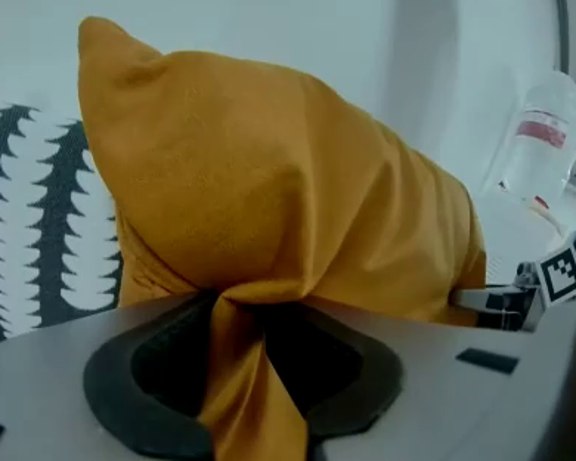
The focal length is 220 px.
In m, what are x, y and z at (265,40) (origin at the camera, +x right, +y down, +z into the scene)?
(-0.016, -0.194, 0.178)

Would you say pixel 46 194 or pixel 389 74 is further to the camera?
pixel 389 74

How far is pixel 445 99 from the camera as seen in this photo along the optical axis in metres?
0.378

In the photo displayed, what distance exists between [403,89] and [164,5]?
36.0 cm

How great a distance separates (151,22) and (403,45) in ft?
1.150

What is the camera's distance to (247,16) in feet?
0.507

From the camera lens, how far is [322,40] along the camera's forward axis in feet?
0.670

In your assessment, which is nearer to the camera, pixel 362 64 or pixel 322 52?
pixel 322 52

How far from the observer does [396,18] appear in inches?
8.89

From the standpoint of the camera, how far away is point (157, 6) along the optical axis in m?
0.112

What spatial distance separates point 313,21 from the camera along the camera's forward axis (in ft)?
0.609

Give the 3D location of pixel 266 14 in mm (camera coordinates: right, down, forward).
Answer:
(-12, -217, 160)

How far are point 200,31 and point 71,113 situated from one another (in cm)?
14.9

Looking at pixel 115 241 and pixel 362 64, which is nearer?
pixel 115 241

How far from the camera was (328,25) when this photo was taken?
196 millimetres

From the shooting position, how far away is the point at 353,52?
0.231 metres
